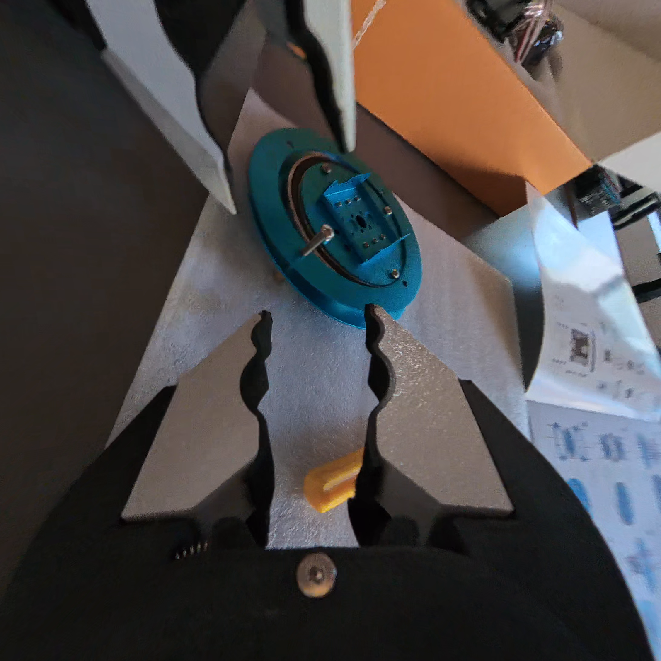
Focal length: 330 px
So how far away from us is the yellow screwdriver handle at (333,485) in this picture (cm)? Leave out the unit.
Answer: 13.8
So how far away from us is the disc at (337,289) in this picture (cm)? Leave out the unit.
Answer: 16.5
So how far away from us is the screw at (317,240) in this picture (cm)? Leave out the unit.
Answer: 15.2
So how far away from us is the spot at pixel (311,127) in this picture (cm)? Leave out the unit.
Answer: 24.0
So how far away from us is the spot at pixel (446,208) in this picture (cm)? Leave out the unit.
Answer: 31.2
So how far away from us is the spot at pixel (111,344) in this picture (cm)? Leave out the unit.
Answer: 12.7
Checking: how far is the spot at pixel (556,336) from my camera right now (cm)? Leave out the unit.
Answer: 29.4
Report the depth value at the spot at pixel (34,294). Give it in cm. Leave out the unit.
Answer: 11.9
